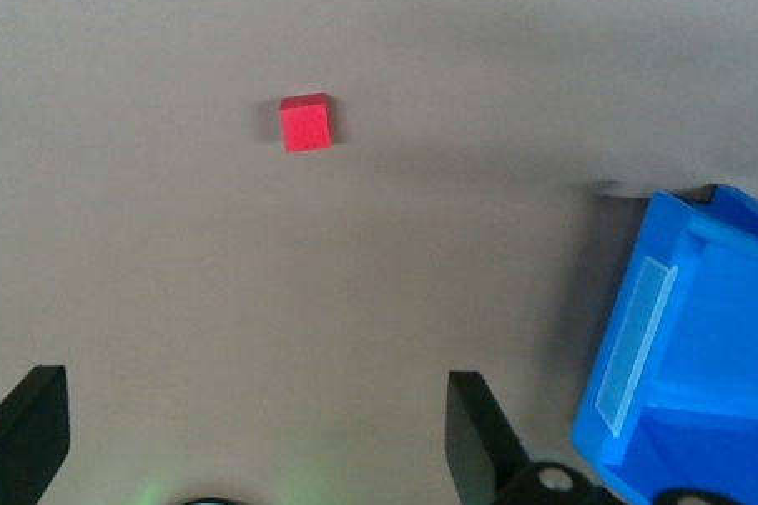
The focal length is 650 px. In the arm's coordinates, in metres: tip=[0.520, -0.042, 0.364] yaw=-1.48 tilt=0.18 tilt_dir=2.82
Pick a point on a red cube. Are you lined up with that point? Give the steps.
Red cube: pixel (303, 115)
Where the gripper would land: (317, 138)
Offset right in the picture ≈ -0.010 m
Offset up in the picture ≈ 0.017 m
Picture right, in the arm's axes = (cos(yaw), sin(yaw)) = (cos(-1.48), sin(-1.48)) = (0.091, -0.996)
Picture up, in the arm's axes = (-sin(yaw), cos(yaw)) = (0.996, 0.091)
Move = offset right · picture right + offset up · picture up = -0.010 · (0.091, -0.996) + 0.017 · (0.996, 0.091) = (0.016, 0.012) m
New position = tip + move = (0.520, -0.042) + (0.016, 0.012) = (0.536, -0.030) m
Distance to move = √(0.016² + 0.012²) = 0.02000 m
Lined up (within 0.02 m)? 0.02000 ≥ 0.02, so no
